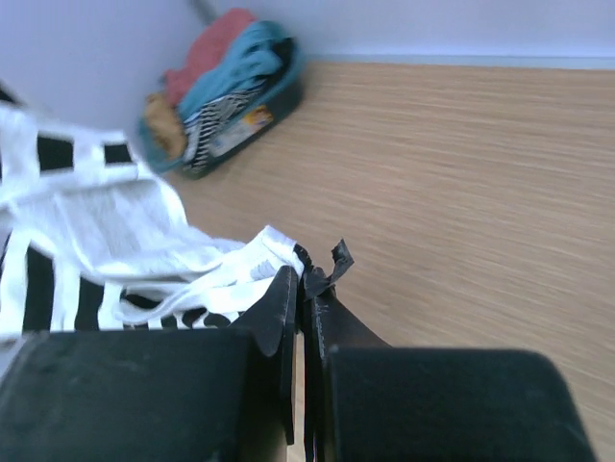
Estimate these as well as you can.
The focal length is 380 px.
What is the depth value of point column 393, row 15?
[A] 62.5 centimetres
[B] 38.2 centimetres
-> A
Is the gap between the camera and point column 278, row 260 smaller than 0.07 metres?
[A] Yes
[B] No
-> B
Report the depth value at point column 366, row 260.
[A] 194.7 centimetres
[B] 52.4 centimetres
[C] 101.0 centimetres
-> B
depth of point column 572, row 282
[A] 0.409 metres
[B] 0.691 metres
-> A
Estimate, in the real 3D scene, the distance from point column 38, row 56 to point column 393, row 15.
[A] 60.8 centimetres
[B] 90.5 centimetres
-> A
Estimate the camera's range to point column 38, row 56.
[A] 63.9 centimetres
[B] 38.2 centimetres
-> A
